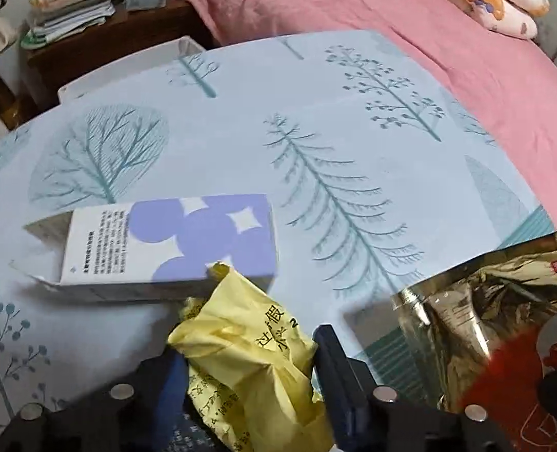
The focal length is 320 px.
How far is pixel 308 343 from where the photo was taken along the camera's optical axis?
99 mm

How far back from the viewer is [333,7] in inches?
22.69

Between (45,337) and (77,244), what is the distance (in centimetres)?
5.7

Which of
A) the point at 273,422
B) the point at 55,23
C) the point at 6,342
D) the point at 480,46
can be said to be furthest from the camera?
the point at 480,46

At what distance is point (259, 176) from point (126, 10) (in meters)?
0.749

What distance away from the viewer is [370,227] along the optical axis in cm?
16.7

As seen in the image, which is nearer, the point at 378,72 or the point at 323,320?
the point at 323,320

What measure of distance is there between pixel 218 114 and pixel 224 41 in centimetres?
59.6

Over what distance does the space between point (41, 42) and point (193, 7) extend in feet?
1.252

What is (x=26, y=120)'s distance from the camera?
0.702 meters

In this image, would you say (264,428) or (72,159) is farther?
(72,159)

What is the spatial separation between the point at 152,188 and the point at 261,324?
103mm

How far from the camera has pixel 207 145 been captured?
178 millimetres

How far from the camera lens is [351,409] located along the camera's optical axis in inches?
2.70

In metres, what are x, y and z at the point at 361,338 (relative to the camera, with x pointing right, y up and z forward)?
(0.040, -0.051, 0.138)

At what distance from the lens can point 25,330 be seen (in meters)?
0.114

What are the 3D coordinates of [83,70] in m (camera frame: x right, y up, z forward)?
(-0.465, 0.401, 0.608)

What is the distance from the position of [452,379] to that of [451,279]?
0.141 feet

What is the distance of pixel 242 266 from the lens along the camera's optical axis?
0.110 metres

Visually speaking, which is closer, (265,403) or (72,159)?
(265,403)

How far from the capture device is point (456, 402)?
10.7 cm

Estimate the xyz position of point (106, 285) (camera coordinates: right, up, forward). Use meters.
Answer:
(-0.062, -0.021, 0.101)

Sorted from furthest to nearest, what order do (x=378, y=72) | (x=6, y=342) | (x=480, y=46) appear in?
1. (x=480, y=46)
2. (x=378, y=72)
3. (x=6, y=342)
